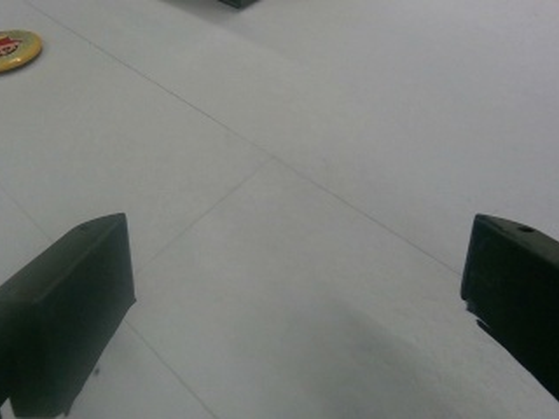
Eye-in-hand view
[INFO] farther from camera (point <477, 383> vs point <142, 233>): point <142, 233>
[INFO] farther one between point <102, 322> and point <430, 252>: point <430, 252>
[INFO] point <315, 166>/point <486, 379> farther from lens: point <315, 166>
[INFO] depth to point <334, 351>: 0.126 m
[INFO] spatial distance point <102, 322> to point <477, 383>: 0.115 m
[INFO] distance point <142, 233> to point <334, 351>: 0.086 m
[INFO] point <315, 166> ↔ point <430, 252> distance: 0.061 m
